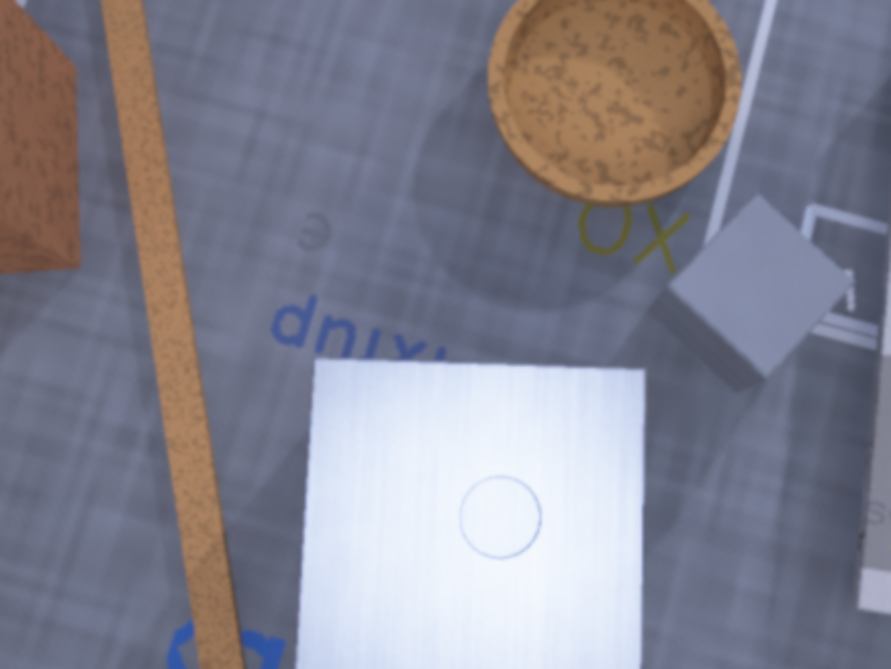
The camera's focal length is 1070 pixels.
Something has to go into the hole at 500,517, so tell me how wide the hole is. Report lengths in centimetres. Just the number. 1.8
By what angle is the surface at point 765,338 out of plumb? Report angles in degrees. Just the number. 90
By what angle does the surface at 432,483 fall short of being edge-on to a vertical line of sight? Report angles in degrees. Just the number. 90
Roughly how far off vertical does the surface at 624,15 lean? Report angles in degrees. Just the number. 90
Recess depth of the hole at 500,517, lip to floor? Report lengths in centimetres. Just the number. 1.2
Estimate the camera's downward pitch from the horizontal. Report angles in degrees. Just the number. 80
